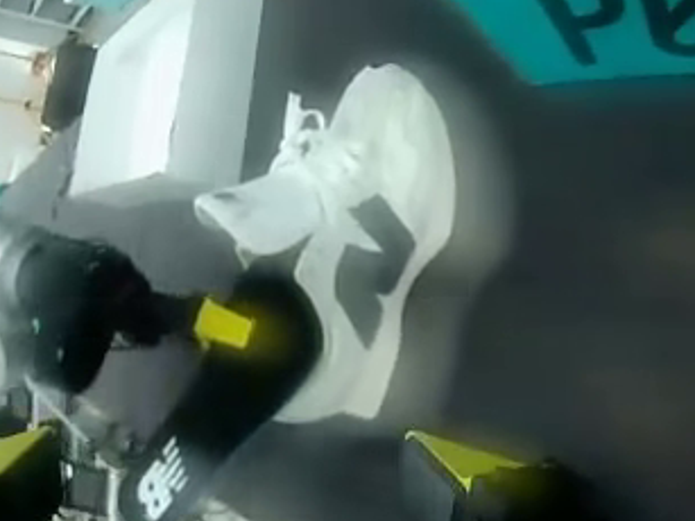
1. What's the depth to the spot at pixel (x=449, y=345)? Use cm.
About 34.9 centimetres.
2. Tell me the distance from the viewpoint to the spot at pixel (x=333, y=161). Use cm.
About 32.7 centimetres.
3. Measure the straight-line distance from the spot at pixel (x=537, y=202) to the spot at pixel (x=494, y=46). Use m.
About 0.129 metres.
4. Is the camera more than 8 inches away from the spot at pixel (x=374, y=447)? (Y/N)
Y.
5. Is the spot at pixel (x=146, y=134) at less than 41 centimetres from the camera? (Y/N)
N.
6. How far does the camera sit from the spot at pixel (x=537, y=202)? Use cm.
About 31.4 centimetres.
